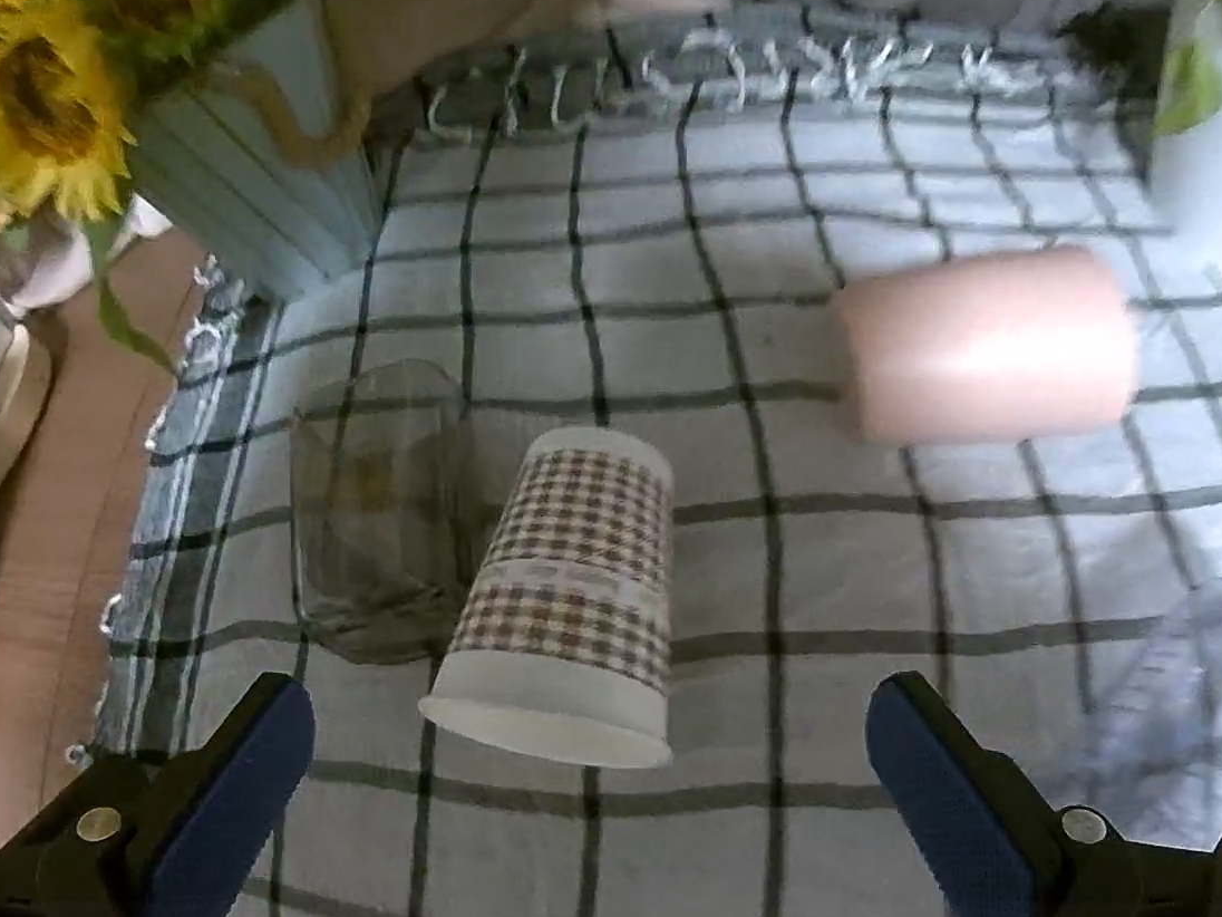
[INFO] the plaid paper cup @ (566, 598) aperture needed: 2 inches
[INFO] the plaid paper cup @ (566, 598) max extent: 4 inches
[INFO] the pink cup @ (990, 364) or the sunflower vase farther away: the sunflower vase
